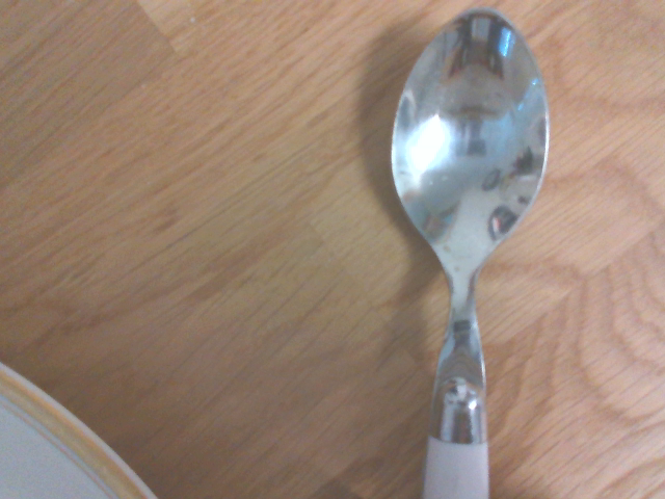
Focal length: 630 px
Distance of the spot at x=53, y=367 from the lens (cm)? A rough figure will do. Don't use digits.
fourteen centimetres
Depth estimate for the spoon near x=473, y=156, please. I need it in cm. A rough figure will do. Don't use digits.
thirteen centimetres
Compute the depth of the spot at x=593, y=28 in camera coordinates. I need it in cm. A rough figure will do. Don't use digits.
fifteen centimetres
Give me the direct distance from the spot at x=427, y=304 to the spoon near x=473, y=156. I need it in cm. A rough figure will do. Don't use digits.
three centimetres
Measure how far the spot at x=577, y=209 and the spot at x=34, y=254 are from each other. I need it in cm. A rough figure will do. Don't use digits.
twelve centimetres
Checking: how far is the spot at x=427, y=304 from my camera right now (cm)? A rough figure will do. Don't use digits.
fourteen centimetres
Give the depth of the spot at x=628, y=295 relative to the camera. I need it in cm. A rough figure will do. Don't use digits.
fourteen centimetres
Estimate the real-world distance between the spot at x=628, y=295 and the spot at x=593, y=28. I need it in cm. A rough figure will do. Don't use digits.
six centimetres
